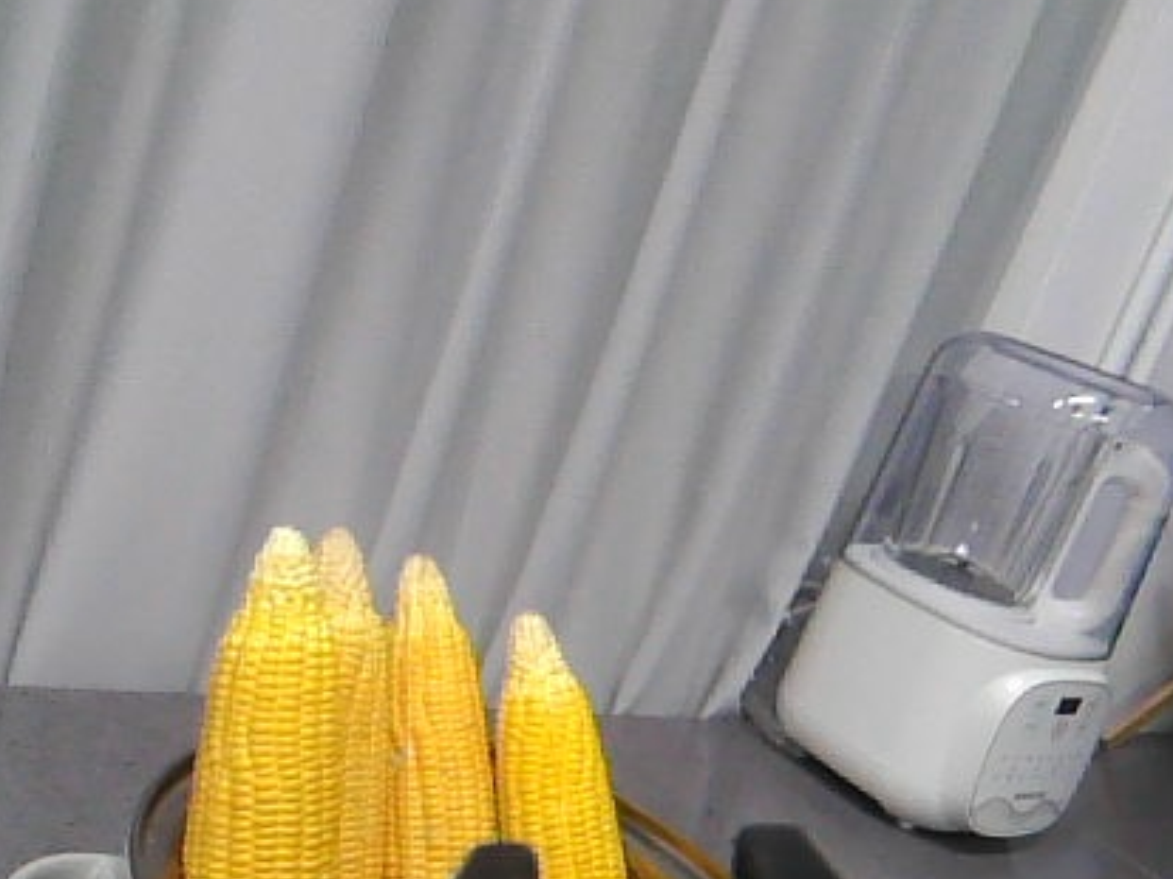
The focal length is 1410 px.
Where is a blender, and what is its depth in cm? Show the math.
Pixel: (942, 676)
Edges: (891, 814), (1092, 370)
Span in pixels = sqrt((1092 - 891)^2 + (814 - 370)^2) = 487 px
Real span ≈ 36.6 cm
Distance = focal length * real span / span in pixels = 1410 * 36.6 / 487 = 106.0 cm
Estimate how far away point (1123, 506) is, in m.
1.073
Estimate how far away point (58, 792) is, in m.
0.724
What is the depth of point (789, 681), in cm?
112.0
